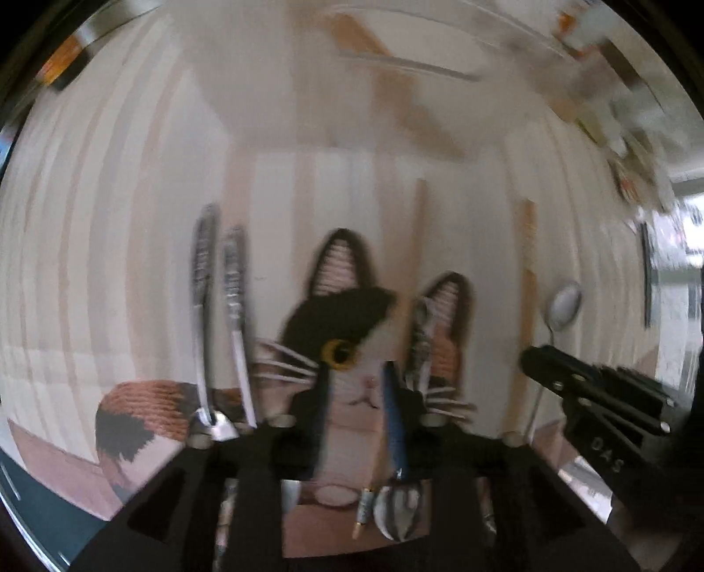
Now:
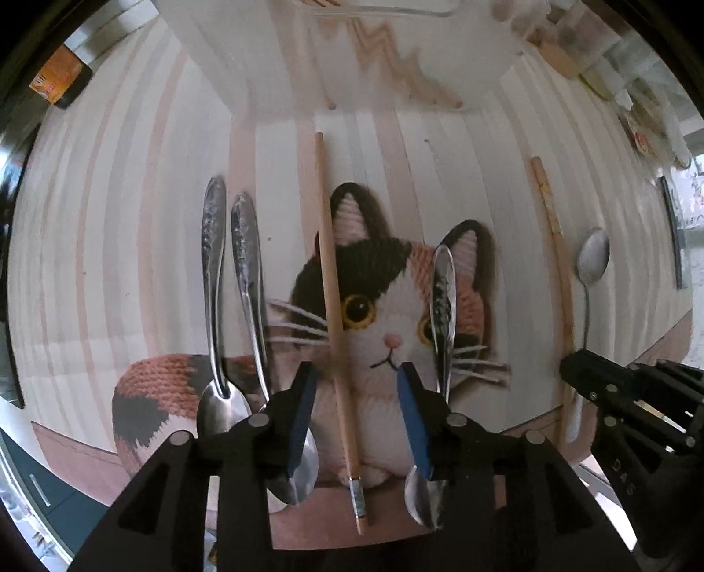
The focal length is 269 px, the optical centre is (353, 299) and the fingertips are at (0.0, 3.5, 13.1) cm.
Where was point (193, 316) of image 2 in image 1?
[180, 343]
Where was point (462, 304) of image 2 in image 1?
[437, 351]
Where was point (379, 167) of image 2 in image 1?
[374, 211]
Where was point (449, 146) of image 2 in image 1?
[443, 194]
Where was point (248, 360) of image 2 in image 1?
[235, 393]
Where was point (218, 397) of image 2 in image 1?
[205, 423]
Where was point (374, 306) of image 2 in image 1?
[357, 351]
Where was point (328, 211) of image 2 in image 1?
[320, 255]
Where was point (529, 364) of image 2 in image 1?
[491, 400]
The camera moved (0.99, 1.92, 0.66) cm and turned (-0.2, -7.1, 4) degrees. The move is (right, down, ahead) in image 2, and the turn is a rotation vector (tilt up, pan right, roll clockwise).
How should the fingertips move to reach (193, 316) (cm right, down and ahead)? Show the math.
In image 1: (180, 343)
Lens distortion: too large to triangulate
Estimated depth ≈ 11.6 cm
Right of the camera ≈ -7.9 cm
Down from the camera ≈ 0.8 cm
From the fingertips = (right, down, depth) − fingertips = (-7.9, 0.8, 11.6) − (0.0, 3.5, 13.1) = (-7.9, -2.7, -1.5) cm
Would the fingertips close on that exact spot? no
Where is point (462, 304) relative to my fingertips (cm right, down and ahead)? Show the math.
In image 1: (437, 351)
Lens distortion: small
With the camera's turn undone = (437, 351) rotated by (0.2, 7.1, -4) degrees = (479, 345)
Shift in y = 345 − 304 = 41 px
Pixels from centre = 345 − 299 = 46 px
Depth = (focal length × move down − pixels from centre × move ahead) / shift = (269 × 1.92 − 46 × 0.66) / 41 = (516.48 − 30.36) / 41 = 486.12 / 41 = 11.9 cm
Right of the camera ≈ 5.1 cm
Down from the camera ≈ 0.2 cm
From the fingertips = (right, down, depth) − fingertips = (5.1, 0.2, 11.9) − (0.0, 3.5, 13.1) = (5.1, -3.3, -1.2) cm
Would the fingertips close on that exact spot? no
